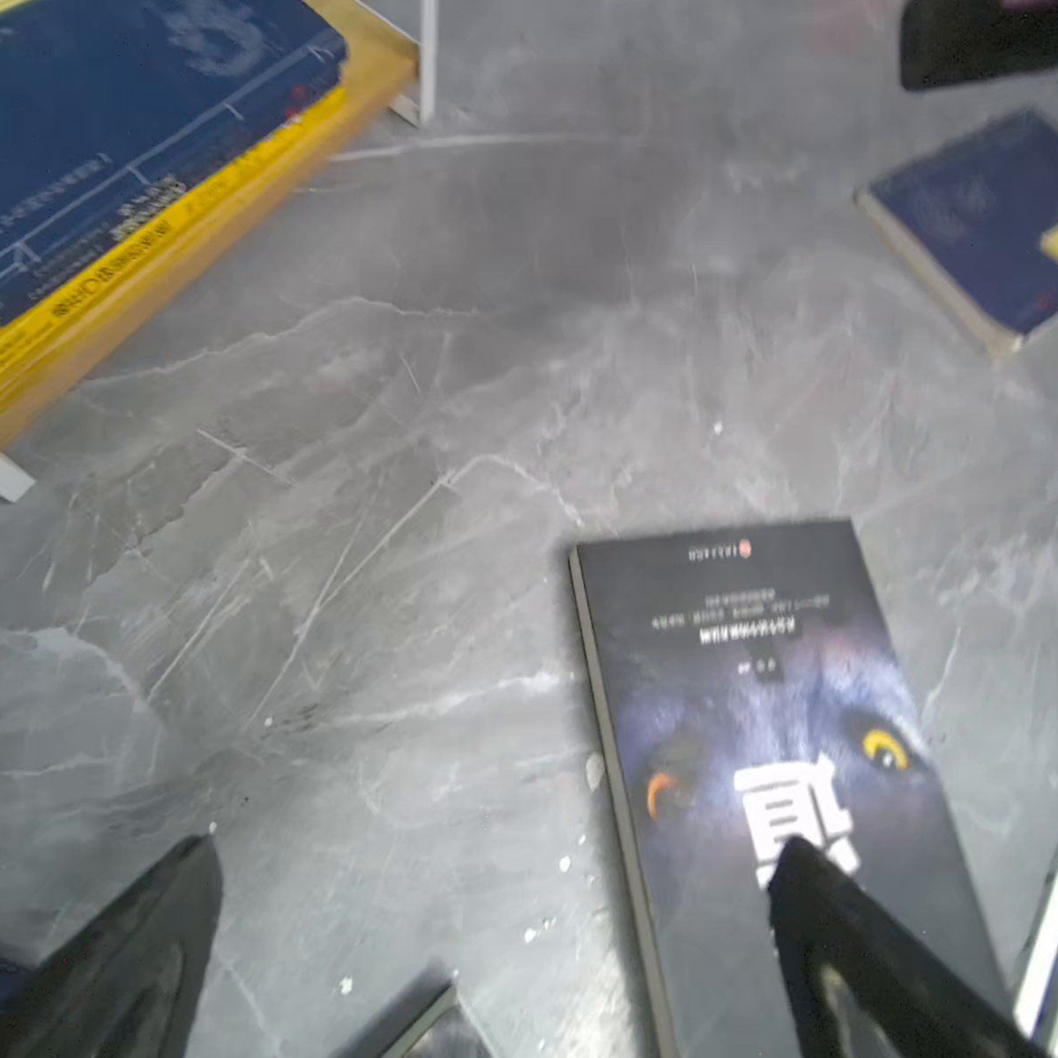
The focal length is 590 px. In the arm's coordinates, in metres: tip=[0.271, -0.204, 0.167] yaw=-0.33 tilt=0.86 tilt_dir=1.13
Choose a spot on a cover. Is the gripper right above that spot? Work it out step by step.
Cover: at (764, 743)
Where the gripper would land: (445, 829)
Gap right in the picture ≈ 0.134 m
Gap up in the picture ≈ 0.029 m
Picture right, in the arm's axes = (cos(yaw), sin(yaw)) = (cos(-0.33), sin(-0.33)) = (0.946, -0.324)
Picture up, in the arm's axes = (-sin(yaw), cos(yaw)) = (0.324, 0.946)
Move = gap right × picture right + gap up × picture up = 0.134 × (0.946, -0.324) + 0.029 × (0.324, 0.946) = (0.136, -0.016) m
Goal = tip + move = (0.271, -0.204) + (0.136, -0.016) = (0.407, -0.220) m
Length of the move = √(0.136² + (-0.016)²) = 0.137 m
Lined up (within 0.02 m)? 0.137 ≥ 0.02, so no
